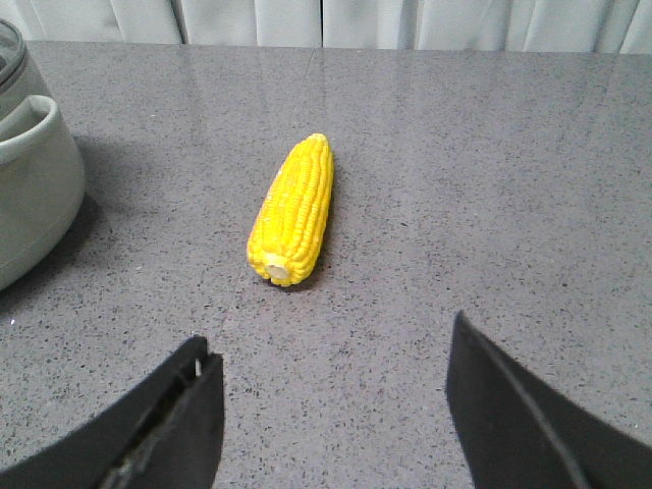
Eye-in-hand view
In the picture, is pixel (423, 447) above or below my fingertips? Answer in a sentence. Pixel (423, 447) appears below the fingertips in the picture.
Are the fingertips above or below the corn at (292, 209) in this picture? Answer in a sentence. The fingertips appear below the corn at (292, 209) in the picture.
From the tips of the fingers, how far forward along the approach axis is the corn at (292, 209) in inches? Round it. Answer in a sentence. Looking down the gripper's axis, the fingertips are behind the corn at (292, 209) by 10 inches.
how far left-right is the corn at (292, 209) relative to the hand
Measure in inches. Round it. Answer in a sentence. The left/right displacement of the corn at (292, 209) relative to the tool tip is 1 inch left.
